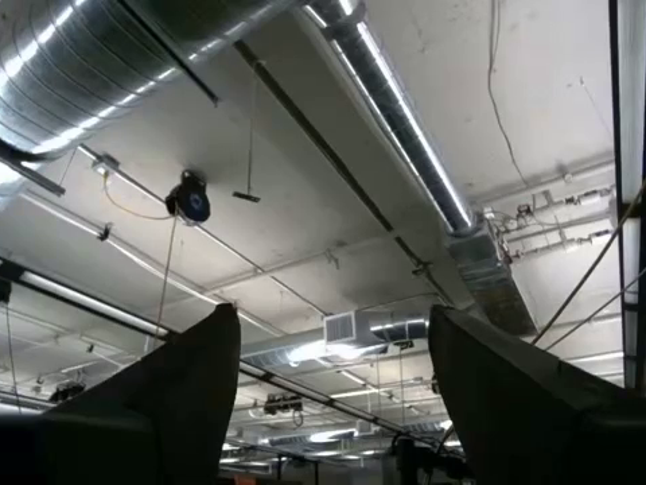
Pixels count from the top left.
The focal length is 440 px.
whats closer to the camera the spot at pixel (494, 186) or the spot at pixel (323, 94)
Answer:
the spot at pixel (323, 94)
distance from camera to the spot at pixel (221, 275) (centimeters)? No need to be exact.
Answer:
310 centimeters
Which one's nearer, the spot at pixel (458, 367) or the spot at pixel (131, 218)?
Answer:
the spot at pixel (458, 367)
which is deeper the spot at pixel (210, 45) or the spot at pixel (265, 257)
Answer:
the spot at pixel (265, 257)
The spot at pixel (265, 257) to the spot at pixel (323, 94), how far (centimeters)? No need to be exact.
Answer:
133 centimeters
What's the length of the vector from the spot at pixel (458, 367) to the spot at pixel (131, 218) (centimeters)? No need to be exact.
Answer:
270 centimeters
